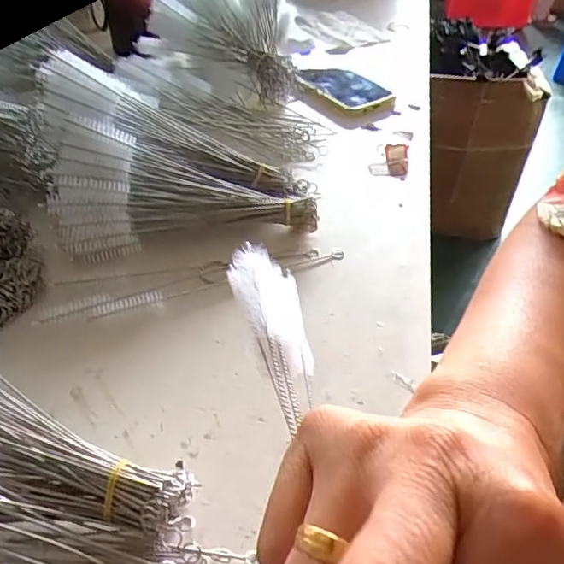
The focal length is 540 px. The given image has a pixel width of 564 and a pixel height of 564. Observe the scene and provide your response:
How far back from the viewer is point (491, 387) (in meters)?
0.193

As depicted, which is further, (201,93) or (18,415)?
(201,93)

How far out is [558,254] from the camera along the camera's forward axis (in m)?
0.268

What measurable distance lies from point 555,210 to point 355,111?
1.174 feet

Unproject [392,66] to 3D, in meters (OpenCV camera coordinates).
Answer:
(0.173, -0.337, 0.840)

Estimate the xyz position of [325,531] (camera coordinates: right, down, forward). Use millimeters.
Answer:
(10, 58, 126)

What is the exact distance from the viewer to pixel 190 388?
1.130 ft

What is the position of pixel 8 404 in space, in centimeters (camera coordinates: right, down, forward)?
(-14.6, 6.6, 28.8)

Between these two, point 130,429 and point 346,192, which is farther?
point 346,192

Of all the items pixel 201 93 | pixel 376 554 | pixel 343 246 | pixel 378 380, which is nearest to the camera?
pixel 376 554

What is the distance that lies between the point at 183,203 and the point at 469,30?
4.317ft

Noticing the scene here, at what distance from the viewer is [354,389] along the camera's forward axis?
0.345 m

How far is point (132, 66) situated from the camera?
1.770 ft

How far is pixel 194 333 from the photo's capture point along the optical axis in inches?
14.85

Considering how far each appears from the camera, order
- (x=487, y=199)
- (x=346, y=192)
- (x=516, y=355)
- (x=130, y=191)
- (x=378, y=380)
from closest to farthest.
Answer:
(x=516, y=355) → (x=378, y=380) → (x=130, y=191) → (x=346, y=192) → (x=487, y=199)

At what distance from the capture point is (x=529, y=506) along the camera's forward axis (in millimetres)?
114

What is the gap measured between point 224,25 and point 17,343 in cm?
46.0

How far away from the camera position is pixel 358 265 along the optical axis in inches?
17.10

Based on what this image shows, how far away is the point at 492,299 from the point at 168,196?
0.854 ft

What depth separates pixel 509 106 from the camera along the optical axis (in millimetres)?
1255

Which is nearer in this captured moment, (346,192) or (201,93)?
(346,192)

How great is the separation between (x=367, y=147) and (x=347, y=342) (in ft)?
0.863

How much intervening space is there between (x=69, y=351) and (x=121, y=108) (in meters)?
0.187
